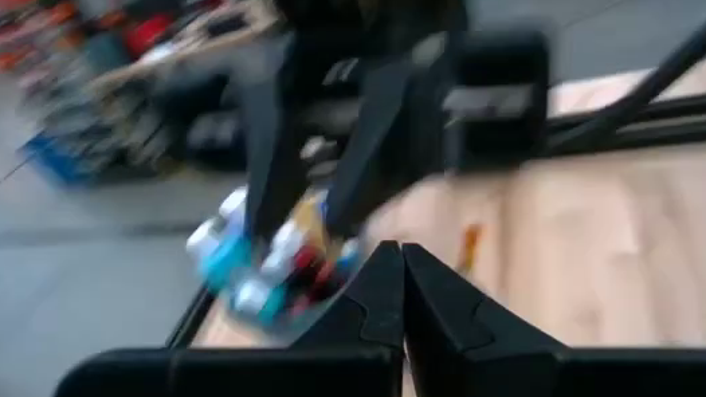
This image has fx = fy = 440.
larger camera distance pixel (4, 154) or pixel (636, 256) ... Pixel (4, 154)
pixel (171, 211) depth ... 2.6m
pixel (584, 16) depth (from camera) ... 2.6m
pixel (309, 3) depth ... 0.2m
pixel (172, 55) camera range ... 2.2m
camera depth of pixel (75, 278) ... 2.5m
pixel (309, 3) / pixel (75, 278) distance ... 2.8m
